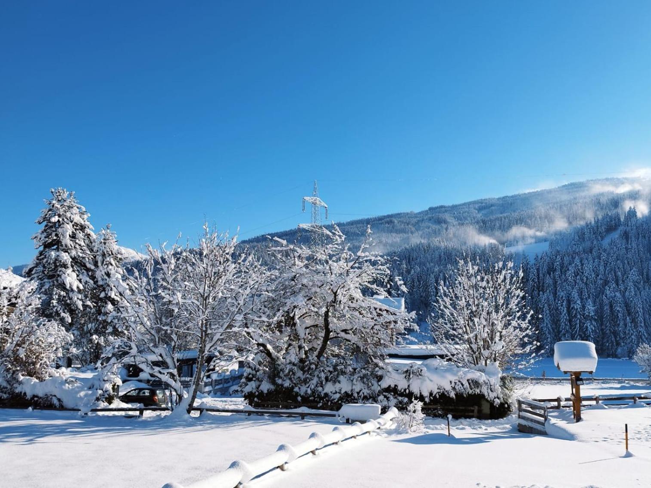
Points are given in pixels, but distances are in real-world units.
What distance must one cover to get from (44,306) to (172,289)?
670 inches

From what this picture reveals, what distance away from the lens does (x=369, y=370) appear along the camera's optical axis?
21.5m

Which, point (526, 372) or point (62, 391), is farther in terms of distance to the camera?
point (526, 372)

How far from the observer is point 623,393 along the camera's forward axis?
111 ft

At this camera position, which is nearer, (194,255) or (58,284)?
(194,255)

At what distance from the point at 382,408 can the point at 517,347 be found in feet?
41.0

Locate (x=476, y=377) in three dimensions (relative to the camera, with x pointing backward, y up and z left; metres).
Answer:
(-20.62, -6.02, -6.78)

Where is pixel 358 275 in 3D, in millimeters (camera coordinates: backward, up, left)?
(-22178, -1531, -1607)

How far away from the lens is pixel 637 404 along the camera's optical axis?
27.6 meters

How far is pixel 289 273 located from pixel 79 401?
10817mm

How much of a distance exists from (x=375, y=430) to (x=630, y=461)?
667cm

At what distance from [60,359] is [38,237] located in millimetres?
10263

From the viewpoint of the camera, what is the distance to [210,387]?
37.9 meters

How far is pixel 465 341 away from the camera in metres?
27.6

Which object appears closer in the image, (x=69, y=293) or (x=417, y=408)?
(x=417, y=408)

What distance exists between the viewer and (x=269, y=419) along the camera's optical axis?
17645mm

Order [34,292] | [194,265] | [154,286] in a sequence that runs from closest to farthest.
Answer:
[194,265], [154,286], [34,292]

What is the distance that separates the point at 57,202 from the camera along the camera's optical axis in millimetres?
32359

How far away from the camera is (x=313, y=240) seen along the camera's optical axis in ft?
82.6

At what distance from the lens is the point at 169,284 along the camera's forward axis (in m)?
19.1

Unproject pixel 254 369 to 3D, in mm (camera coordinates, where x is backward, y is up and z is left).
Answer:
(-22046, -6070, 3425)

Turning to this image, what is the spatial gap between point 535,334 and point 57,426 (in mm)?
77260

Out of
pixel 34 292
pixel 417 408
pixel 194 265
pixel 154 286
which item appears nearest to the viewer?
pixel 417 408
